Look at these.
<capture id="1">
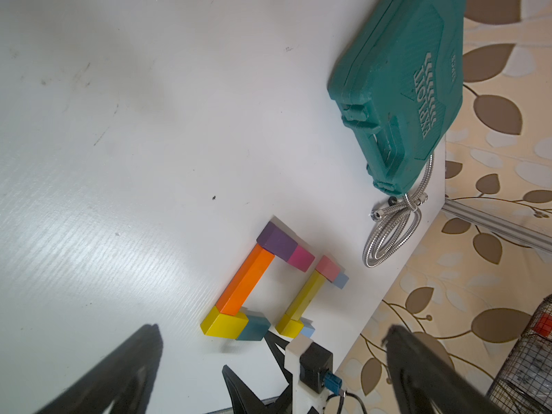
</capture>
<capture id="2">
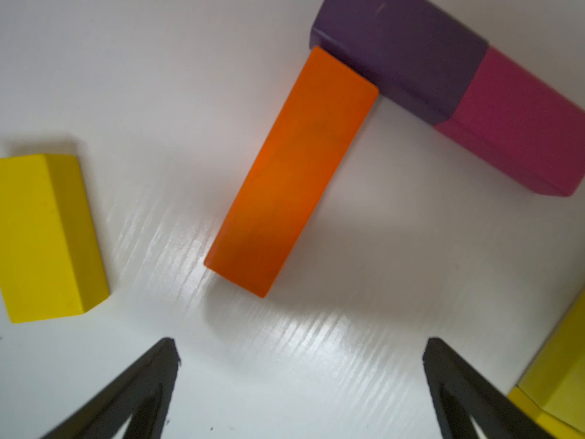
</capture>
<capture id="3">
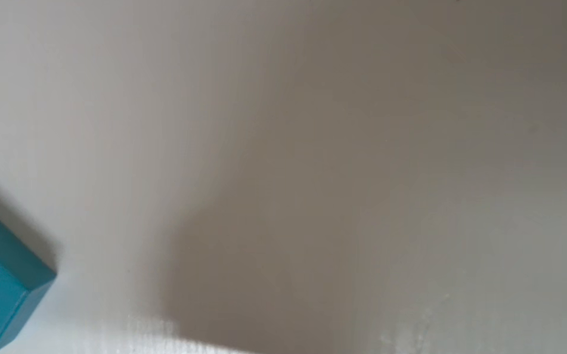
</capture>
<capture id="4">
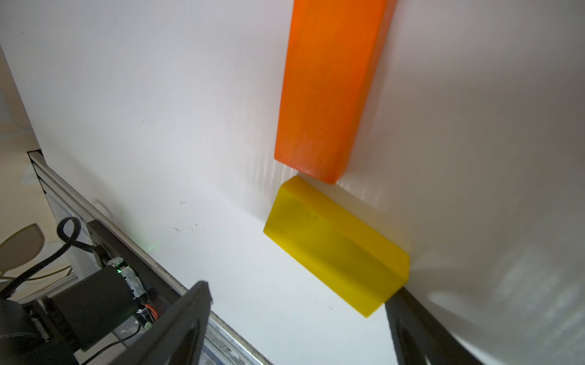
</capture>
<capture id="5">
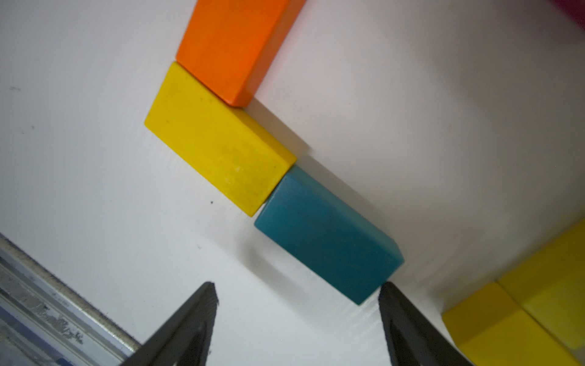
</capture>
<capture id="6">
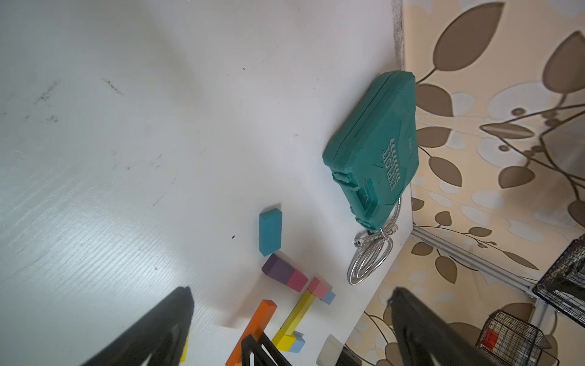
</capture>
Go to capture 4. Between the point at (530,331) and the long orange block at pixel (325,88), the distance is 108 millimeters.
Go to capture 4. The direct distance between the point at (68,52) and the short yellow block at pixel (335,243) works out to 231 millimeters.
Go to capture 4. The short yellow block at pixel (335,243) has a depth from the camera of 83 millimeters.
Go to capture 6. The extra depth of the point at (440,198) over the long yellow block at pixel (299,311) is 243 millimeters.
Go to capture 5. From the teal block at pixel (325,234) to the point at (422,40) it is 77 millimeters.
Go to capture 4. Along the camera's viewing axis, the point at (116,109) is 148 millimeters out.
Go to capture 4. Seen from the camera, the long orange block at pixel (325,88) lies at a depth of 69 millimeters.
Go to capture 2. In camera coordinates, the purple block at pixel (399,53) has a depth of 89 millimeters.
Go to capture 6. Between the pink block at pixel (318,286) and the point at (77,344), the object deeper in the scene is the pink block at pixel (318,286).
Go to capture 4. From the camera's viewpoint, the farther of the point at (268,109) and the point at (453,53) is the point at (268,109).
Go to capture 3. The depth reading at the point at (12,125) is 113 millimeters.
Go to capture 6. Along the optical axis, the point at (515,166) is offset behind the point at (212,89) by 239 millimeters.
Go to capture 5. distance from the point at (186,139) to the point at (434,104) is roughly 100 millimeters
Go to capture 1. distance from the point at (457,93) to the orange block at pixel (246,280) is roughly 406 millimeters
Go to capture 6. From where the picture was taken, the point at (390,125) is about 318 millimeters away.
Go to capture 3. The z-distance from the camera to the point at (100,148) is 114 millimeters.
